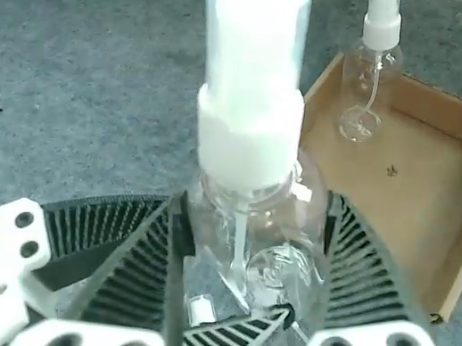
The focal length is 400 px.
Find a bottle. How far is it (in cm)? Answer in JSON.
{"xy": [374, 64], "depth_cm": 27.1}
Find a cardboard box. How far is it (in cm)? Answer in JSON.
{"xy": [429, 180], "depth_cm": 31.7}
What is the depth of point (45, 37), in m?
0.44
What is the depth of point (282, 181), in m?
0.10
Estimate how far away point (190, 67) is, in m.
0.40
